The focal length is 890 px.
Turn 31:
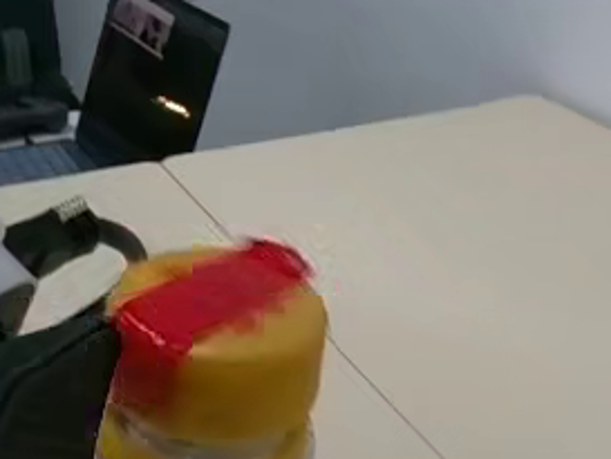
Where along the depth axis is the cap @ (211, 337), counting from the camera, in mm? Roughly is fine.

105 mm.

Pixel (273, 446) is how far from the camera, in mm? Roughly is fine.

111 mm.

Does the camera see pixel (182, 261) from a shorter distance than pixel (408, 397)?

Yes.

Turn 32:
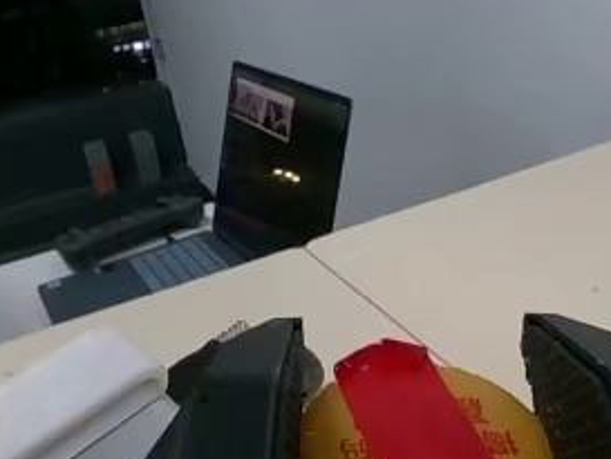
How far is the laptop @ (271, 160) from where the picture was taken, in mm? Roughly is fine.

1017 mm.

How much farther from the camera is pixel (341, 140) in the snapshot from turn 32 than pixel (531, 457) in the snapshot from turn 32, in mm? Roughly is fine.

839 mm.

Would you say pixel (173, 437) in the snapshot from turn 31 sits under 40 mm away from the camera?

No.

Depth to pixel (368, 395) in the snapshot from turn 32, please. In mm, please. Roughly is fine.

89 mm.

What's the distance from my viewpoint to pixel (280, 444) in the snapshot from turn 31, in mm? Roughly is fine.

112 mm.

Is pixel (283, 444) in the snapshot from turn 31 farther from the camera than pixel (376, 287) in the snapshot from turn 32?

No.

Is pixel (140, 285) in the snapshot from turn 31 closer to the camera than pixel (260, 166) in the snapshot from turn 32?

Yes.

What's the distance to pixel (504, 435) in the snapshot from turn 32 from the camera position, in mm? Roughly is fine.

83 mm.

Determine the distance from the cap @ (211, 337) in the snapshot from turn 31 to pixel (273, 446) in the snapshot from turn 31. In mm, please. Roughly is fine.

18 mm.

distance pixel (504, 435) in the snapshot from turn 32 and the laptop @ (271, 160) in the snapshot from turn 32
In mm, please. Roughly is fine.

940 mm.

